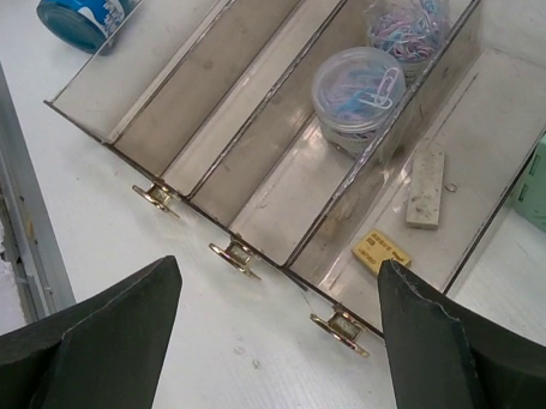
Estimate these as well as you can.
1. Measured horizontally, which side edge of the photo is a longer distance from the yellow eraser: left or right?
left
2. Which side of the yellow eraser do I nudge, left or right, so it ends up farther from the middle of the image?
left
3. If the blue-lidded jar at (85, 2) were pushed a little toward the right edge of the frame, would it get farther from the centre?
no
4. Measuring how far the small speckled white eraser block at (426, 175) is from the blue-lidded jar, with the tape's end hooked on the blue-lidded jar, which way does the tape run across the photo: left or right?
right
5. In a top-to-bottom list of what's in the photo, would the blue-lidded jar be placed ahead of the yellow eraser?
yes
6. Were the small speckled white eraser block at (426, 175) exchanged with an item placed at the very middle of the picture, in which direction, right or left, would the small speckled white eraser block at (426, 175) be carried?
left
